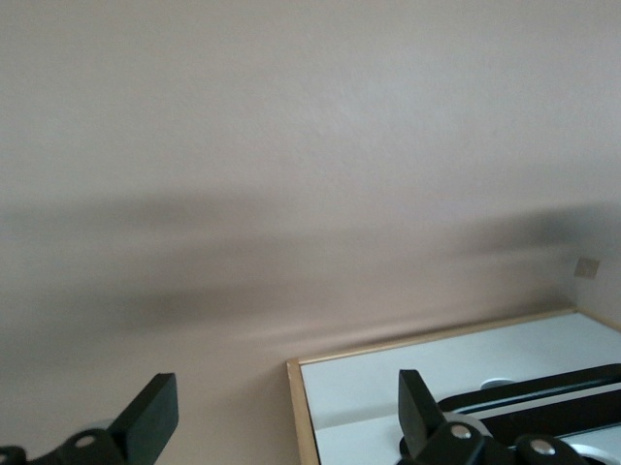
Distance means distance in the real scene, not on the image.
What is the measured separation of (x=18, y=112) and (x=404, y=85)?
33.4 centimetres

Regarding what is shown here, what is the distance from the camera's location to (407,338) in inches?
16.29

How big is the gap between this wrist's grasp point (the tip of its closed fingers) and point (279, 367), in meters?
0.25

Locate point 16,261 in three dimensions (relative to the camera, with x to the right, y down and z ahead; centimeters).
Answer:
(-26.4, 2.2, 33.1)

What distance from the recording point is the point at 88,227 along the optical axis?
1.100 ft

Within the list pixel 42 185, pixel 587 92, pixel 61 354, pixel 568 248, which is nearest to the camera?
pixel 42 185

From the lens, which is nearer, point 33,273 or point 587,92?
point 33,273

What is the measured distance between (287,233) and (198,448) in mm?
252

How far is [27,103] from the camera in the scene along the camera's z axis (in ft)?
1.01

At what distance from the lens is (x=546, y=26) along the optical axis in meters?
0.36

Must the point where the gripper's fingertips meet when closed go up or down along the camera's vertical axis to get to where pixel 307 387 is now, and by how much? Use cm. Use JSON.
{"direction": "down", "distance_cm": 8.0}

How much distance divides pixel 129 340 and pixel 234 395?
121mm

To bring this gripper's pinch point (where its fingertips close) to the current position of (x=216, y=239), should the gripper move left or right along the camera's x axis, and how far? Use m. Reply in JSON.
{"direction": "left", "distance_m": 0.081}

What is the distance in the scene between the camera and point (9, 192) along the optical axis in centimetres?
31.8

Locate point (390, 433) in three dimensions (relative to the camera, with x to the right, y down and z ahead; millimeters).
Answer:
(58, 149, 282)

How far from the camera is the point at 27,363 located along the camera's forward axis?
352mm

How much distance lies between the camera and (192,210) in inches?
13.68

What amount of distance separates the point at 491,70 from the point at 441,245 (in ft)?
0.59

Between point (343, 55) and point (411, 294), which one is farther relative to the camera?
point (411, 294)

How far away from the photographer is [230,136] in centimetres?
33.9

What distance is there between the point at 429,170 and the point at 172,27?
0.27 m

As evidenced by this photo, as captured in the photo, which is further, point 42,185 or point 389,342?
point 389,342

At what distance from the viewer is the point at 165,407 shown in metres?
0.14

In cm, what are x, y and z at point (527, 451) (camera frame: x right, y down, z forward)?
(5.4, 5.5, 9.4)

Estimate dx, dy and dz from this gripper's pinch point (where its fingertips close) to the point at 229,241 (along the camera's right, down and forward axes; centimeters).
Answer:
(-7.0, -5.7, 19.5)

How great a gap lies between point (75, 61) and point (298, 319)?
0.994 feet

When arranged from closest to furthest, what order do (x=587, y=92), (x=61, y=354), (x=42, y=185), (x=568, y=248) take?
(x=42, y=185)
(x=61, y=354)
(x=587, y=92)
(x=568, y=248)
